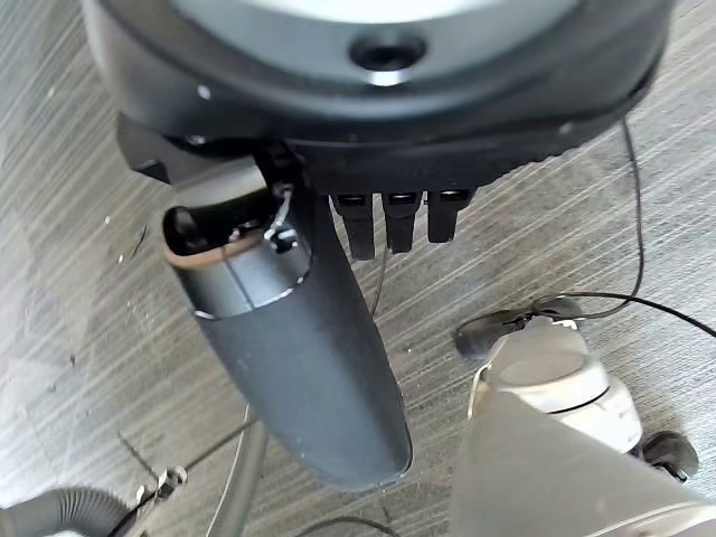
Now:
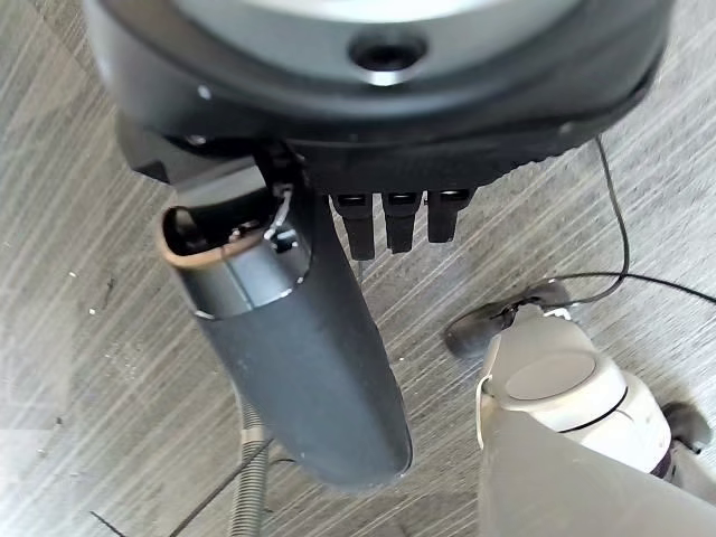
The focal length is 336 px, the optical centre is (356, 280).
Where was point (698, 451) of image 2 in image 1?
[683, 480]
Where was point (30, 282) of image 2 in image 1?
[65, 223]
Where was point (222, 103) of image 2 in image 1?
on the gripper
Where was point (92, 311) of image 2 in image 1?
[120, 258]
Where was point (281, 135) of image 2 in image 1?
on the gripper
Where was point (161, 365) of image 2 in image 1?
[179, 321]
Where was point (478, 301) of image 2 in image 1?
[493, 306]
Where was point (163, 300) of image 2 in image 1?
hidden
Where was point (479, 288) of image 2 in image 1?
[496, 294]
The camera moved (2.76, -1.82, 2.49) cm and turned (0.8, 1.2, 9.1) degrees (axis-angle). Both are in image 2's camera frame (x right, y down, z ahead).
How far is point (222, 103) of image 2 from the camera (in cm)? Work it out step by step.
In image 1: it moves with the camera, so can't triangulate
Depth ≈ 5.0 cm
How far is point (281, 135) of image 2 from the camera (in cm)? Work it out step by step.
In image 1: it moves with the camera, so can't triangulate
Depth ≈ 5.8 cm
